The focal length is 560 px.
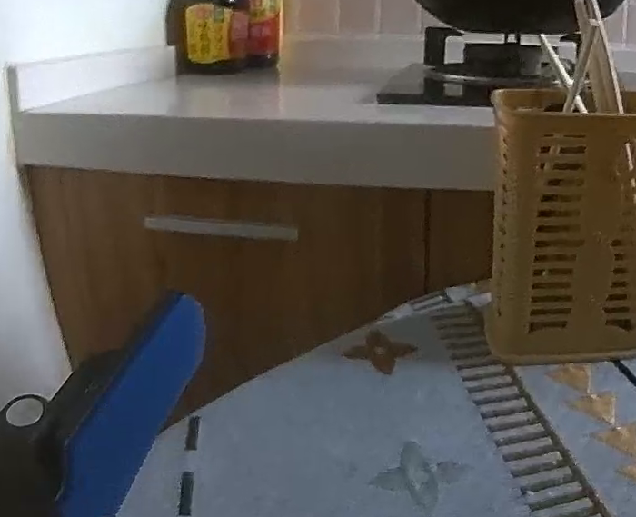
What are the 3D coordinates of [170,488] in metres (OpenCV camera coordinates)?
(-0.070, 0.107, 0.236)

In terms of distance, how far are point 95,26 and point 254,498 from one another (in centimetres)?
56.1

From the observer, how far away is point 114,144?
457mm

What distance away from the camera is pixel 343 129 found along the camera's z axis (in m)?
0.40

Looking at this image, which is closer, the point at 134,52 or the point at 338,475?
the point at 338,475

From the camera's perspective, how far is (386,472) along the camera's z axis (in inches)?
9.43

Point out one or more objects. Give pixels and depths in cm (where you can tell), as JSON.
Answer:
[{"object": "patterned cloth", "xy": [428, 516], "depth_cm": 21.3}, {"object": "white kitchen counter", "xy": [211, 100]}]

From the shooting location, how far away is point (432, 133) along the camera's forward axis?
38.7 cm

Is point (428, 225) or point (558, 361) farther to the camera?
point (428, 225)

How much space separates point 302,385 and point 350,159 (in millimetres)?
183

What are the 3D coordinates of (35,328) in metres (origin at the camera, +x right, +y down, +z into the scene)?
(-0.300, 0.087, 0.540)

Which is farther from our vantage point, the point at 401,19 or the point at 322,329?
the point at 401,19

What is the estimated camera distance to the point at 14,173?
1.615ft

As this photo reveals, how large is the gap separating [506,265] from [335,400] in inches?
4.51

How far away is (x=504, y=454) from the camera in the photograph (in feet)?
0.78

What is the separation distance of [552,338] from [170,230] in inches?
12.88

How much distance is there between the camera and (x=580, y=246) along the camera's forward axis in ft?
0.86

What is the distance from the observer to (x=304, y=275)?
473 millimetres
